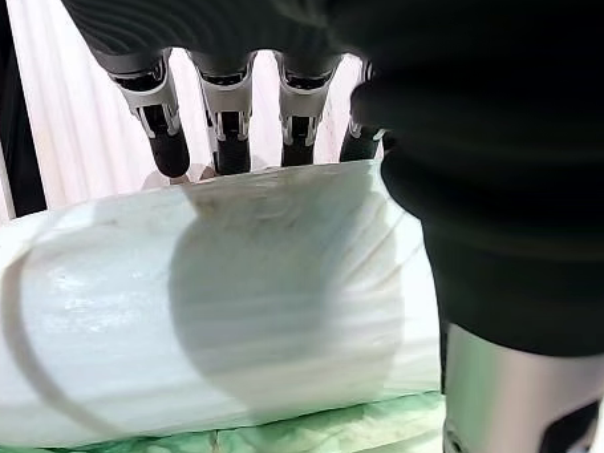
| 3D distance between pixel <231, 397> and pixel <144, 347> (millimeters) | 30 |
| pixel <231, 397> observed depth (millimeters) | 117 |
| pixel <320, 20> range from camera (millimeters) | 68 |
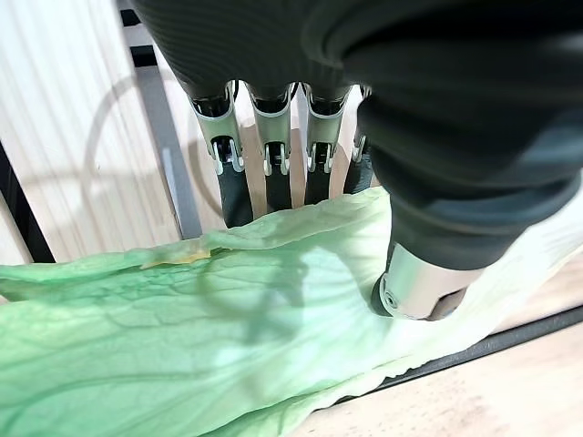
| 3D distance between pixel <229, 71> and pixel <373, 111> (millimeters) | 42 |
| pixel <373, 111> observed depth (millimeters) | 60 |
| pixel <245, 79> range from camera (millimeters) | 80 |
